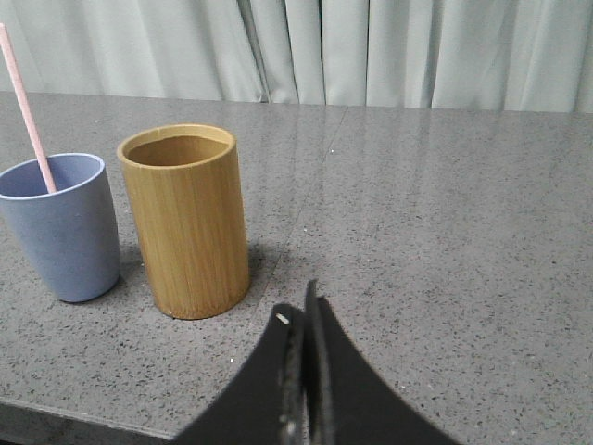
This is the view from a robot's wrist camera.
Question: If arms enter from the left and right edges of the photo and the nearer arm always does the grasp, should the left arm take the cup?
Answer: yes

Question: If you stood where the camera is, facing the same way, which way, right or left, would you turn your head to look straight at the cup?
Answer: left

